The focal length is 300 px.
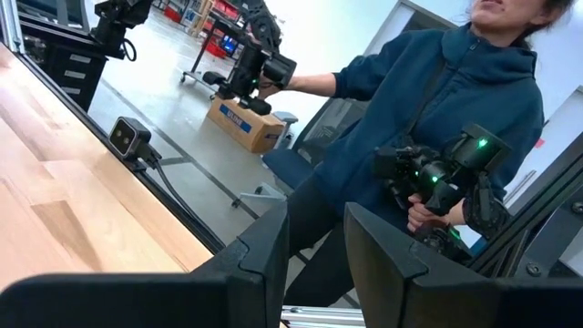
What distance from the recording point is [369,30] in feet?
10.26

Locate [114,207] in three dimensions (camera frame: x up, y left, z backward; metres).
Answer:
(-0.049, 0.217, -0.355)

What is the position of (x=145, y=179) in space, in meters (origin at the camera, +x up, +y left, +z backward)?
(-0.018, 0.217, -0.429)

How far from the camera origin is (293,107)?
3229mm

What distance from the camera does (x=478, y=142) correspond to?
42.5cm

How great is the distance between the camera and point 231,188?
7.379 feet

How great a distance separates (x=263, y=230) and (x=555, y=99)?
322.6 cm

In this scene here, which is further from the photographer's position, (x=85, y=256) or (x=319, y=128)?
(x=319, y=128)

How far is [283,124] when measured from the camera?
9.945 feet

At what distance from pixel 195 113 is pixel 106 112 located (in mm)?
1060

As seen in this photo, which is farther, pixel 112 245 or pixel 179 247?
pixel 179 247

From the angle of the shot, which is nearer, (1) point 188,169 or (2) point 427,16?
(1) point 188,169

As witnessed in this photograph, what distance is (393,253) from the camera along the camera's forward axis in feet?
0.22

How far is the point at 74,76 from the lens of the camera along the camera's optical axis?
29.06 inches

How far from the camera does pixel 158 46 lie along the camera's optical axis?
444.2cm

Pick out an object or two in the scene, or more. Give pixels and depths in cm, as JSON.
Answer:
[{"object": "person", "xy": [428, 118], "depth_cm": 58.8}]

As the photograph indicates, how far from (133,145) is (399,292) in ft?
1.46

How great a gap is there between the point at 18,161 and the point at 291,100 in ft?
9.90
